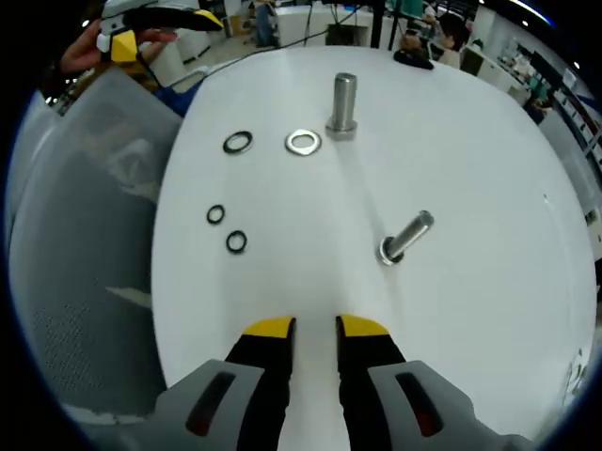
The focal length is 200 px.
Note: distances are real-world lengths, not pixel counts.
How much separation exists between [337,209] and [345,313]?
77 millimetres

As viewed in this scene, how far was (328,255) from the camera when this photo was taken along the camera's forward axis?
0.139 m

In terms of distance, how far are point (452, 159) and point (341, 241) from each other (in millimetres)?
170

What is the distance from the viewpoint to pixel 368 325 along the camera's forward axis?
88 millimetres

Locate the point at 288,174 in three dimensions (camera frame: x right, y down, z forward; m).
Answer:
(-0.017, -0.048, 0.168)

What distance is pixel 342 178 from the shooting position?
164mm

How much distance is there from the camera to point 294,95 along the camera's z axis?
22.2 cm

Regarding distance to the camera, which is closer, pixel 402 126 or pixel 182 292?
pixel 182 292

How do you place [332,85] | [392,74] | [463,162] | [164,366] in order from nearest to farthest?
1. [164,366]
2. [463,162]
3. [332,85]
4. [392,74]

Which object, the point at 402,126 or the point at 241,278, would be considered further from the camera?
the point at 402,126

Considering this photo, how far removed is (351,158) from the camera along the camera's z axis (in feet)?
0.567

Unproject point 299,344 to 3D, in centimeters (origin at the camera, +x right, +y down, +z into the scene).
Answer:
(-0.6, 7.6, 11.6)

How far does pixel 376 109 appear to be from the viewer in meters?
0.206

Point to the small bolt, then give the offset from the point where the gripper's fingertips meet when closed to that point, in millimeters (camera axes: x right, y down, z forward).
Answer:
(407, 237), offset (54, -57, -20)

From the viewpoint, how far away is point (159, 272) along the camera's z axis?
138 mm

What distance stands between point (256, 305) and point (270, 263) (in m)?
0.032

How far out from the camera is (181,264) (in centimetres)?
14.0

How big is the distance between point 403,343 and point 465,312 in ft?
0.202
